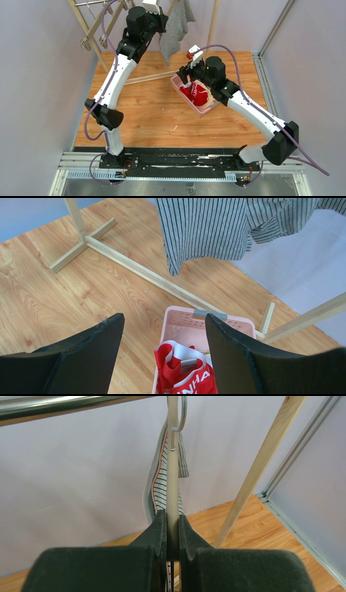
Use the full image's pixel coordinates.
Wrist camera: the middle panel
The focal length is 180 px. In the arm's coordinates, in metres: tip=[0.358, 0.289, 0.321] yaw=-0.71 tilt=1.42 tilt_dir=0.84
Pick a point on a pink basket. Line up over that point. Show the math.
Pink basket: at (182, 327)
Going straight down, the gripper lands at: (152, 371)
Error right in the image: about 0.071 m
Error up in the image: about 0.110 m
Image right, in the arm's axes = (cos(yaw), sin(yaw)) = (cos(-0.71), sin(-0.71)) = (0.758, -0.652)
Image up, in the arm's axes = (-sin(yaw), cos(yaw)) = (0.652, 0.758)
Move = error right * image right + error up * image up = 0.071 * (0.758, -0.652) + 0.110 * (0.652, 0.758) = (0.126, 0.037) m
New position = tip + move = (0.358, 0.289) + (0.126, 0.037) = (0.484, 0.326) m
Distance to move = sqrt(0.126^2 + 0.037^2) = 0.131 m
Lined up before moving (within 0.02 m)? 0.131 >= 0.02, so no
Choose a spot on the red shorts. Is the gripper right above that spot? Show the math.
Red shorts: at (185, 377)
Going straight down, the gripper lands at: (152, 371)
Error right in the image: about 0.054 m
Error up in the image: about -0.026 m
Image right, in the arm's axes = (cos(yaw), sin(yaw)) = (cos(-0.71), sin(-0.71)) = (0.758, -0.652)
Image up, in the arm's axes = (-sin(yaw), cos(yaw)) = (0.652, 0.758)
Move = error right * image right + error up * image up = 0.054 * (0.758, -0.652) + (-0.026) * (0.652, 0.758) = (0.024, -0.055) m
New position = tip + move = (0.358, 0.289) + (0.024, -0.055) = (0.382, 0.234) m
Distance to move = sqrt(0.024^2 + (-0.055)^2) = 0.060 m
Lined up (within 0.02 m)? 0.060 >= 0.02, so no
